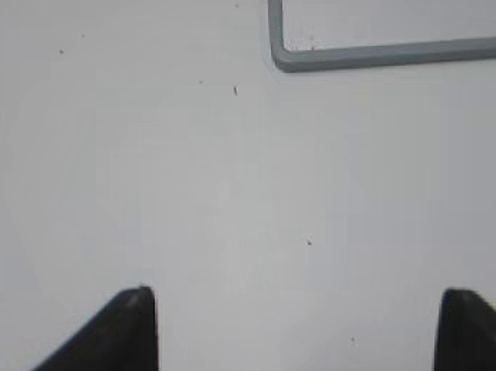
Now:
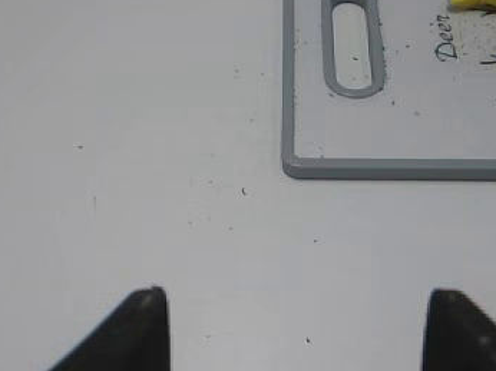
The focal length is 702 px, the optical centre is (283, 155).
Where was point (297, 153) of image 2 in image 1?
[287, 47]
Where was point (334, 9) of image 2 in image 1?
out of view
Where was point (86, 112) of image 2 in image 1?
[60, 10]
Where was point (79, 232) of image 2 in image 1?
[75, 149]
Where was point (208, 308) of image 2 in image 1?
[212, 219]
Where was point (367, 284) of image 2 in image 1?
[365, 183]
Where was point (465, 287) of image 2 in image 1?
[462, 179]
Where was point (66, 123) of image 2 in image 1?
[41, 25]
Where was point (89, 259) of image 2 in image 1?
[90, 177]
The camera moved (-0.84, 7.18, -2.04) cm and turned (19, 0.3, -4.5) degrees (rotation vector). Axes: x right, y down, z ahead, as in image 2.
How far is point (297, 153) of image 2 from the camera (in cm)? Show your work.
Same point in image 1: (287, 47)
Lens distortion: small
Without the rotation = (287, 47) rotated by (-19, -0.3, 4.5) degrees = (283, 282)
Disparity in y = 282 − 153 = 129 px
Pixels from centre = 282 − 155 = 127 px
Depth = (focal length × move down − pixels from centre × move ahead) / disparity = (702 × 7.18 − 127 × (-2.04)) / 129 = (5040.36 − (-259.08)) / 129 = 5299.44 / 129 = 41.1 cm
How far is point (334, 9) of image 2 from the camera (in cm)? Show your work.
Same point in image 1: out of view, so can't triangulate
Depth by eye ≈ 49.7 cm
